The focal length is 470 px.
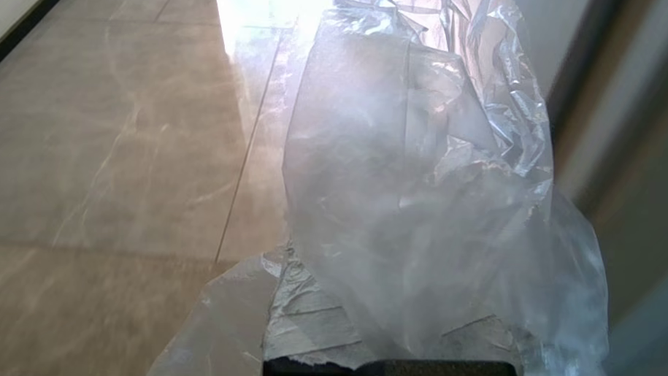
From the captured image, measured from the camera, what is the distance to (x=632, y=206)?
0.941 feet

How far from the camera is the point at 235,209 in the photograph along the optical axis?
0.947 metres

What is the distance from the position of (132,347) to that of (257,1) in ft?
3.732

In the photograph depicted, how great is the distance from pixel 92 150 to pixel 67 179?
9.4 centimetres

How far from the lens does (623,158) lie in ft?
0.874

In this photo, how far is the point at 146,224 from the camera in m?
0.918

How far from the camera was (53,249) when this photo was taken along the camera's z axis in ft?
2.870

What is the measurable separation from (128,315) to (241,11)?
3.356ft

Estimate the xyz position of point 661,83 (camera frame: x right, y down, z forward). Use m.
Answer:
(0.160, -0.051, 0.230)

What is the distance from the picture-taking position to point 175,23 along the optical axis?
140.2 centimetres

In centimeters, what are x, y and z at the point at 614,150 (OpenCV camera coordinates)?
(15.8, -2.1, 26.8)

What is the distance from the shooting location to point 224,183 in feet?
3.249

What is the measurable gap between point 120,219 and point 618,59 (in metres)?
0.893

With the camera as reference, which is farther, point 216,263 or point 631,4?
point 216,263

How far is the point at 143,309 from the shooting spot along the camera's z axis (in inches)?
31.66

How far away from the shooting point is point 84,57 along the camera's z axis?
1.281 meters

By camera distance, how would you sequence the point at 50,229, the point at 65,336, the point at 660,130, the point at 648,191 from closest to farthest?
the point at 660,130 → the point at 648,191 → the point at 65,336 → the point at 50,229

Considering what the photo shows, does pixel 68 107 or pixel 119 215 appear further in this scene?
pixel 68 107

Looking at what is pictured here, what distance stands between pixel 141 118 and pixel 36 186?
0.273 m

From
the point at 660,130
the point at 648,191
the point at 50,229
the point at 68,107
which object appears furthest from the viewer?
the point at 68,107

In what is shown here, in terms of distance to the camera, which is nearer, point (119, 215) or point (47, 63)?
point (119, 215)

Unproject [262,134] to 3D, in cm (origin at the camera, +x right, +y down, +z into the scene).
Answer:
(-16.8, -12.6, 109.1)

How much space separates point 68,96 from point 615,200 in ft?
4.084
